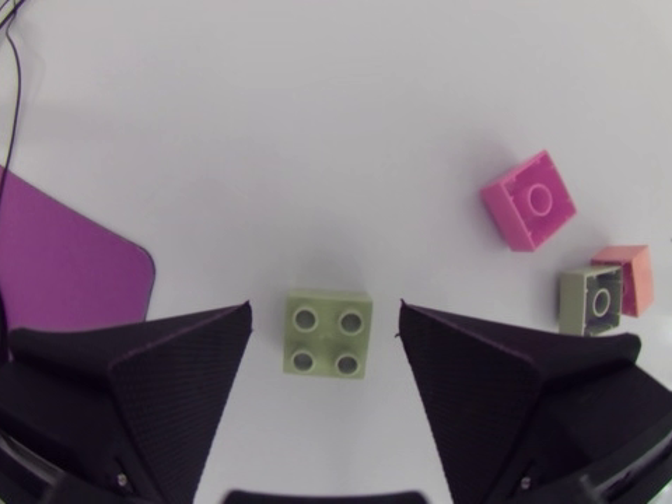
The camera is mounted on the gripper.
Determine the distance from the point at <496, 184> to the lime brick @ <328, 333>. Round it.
approximately 9 cm
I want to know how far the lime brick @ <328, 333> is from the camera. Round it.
approximately 11 cm
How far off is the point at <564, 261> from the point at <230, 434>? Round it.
approximately 19 cm
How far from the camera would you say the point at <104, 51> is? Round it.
approximately 13 cm
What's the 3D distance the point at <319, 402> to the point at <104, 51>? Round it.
approximately 24 cm
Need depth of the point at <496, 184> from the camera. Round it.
approximately 11 cm
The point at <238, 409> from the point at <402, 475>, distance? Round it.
approximately 9 cm
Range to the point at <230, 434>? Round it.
approximately 14 cm
